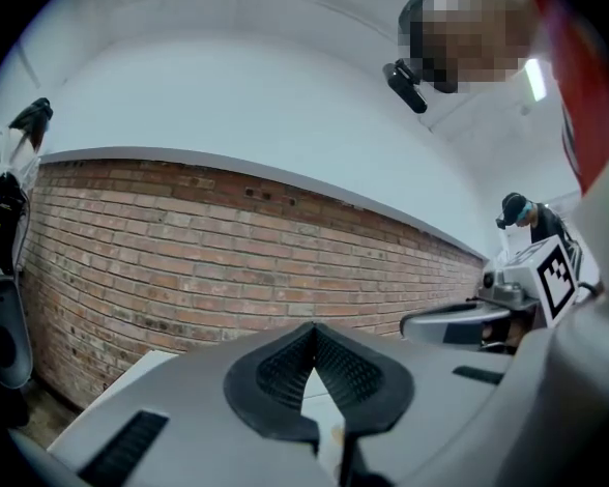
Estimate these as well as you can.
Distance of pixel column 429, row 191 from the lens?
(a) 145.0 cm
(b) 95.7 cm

b

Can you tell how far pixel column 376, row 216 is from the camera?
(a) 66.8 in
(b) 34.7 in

b

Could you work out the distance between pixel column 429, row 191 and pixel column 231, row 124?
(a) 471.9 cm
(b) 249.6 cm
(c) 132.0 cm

c

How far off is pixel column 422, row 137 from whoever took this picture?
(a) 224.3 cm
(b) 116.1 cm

b

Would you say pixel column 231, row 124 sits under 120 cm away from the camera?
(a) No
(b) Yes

b

